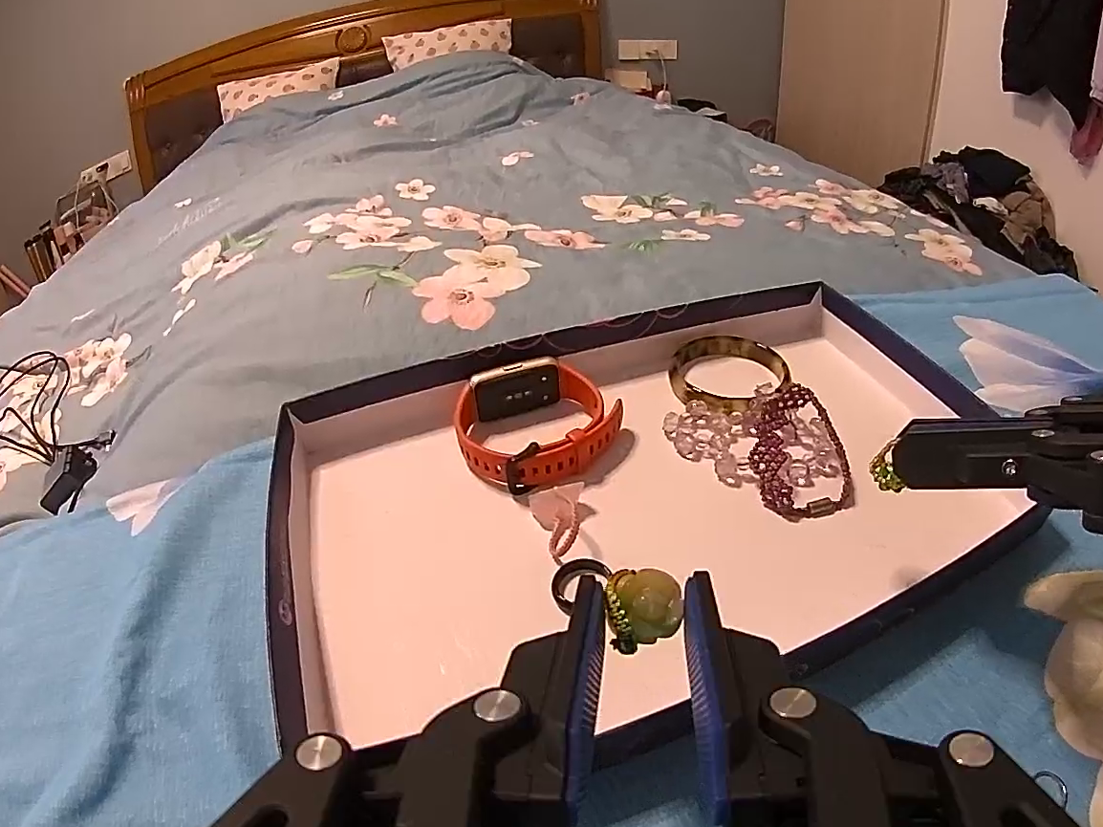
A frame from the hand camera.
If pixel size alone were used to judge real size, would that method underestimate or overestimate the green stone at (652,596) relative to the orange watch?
overestimate
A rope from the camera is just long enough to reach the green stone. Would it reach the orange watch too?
no
